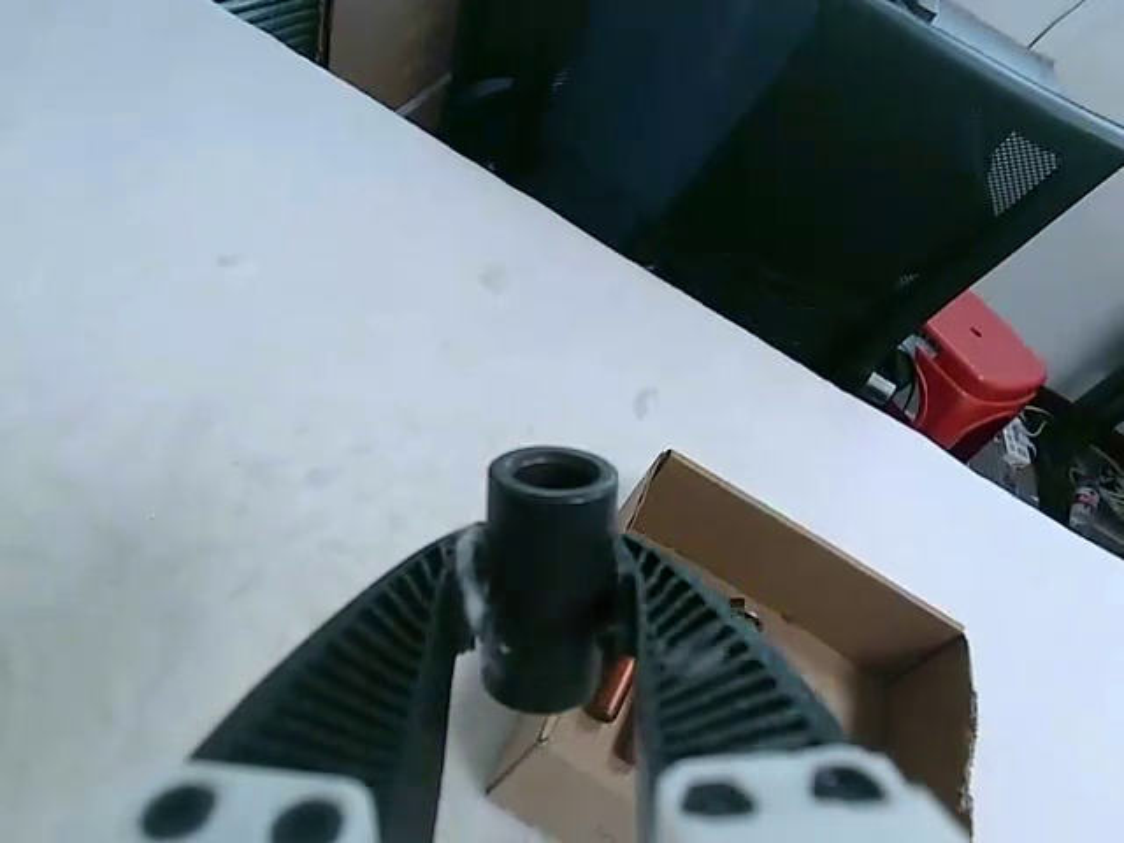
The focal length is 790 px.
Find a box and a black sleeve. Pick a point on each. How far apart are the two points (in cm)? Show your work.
Box: at (826, 606), depth ≈ 36.6 cm
Black sleeve: at (554, 501), depth ≈ 11.4 cm
Offset in the image plane ≈ 13.9 cm
Depth offset = 36.6 - 11.4 = 25.2 cm
Straight-line distance = sqrt(offset in the image plane^2 + depth offset^2) = sqrt(13.9^2 + 25.2^2) = 28.8 cm
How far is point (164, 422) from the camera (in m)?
0.317
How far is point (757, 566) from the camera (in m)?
0.367
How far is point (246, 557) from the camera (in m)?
0.293
